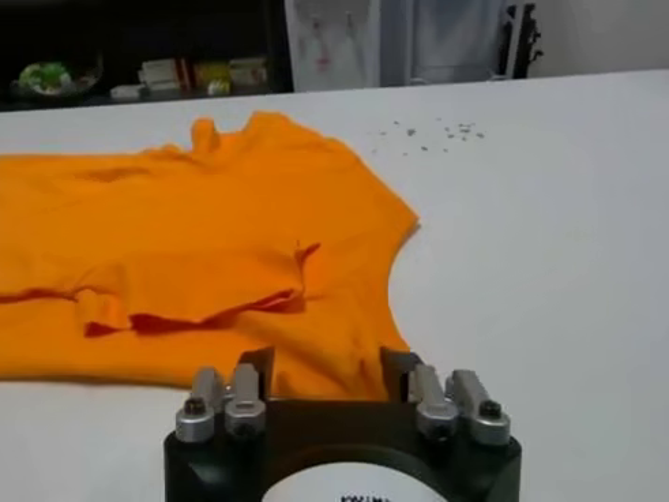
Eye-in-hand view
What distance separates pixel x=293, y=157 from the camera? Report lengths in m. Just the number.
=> 0.454
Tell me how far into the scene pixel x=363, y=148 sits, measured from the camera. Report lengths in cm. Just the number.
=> 46.6
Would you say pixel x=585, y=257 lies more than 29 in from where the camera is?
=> no
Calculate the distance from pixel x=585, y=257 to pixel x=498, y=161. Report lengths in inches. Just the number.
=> 5.6
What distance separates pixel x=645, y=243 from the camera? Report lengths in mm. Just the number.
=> 315
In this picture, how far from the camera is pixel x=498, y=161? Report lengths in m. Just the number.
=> 0.421
